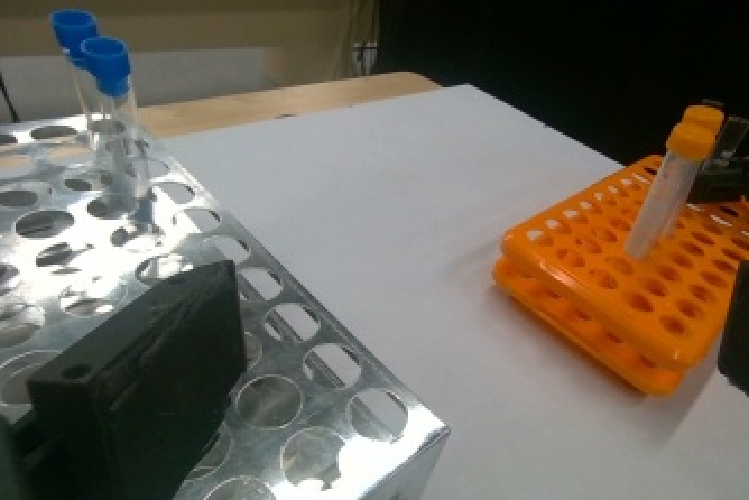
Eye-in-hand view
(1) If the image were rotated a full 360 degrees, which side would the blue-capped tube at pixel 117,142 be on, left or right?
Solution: left
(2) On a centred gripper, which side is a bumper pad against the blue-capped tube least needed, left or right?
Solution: right
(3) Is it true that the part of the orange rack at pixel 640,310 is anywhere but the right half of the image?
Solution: no
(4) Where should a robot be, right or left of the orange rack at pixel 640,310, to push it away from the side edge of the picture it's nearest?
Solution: right
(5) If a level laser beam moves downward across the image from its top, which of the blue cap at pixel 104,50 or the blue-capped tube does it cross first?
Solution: the blue cap
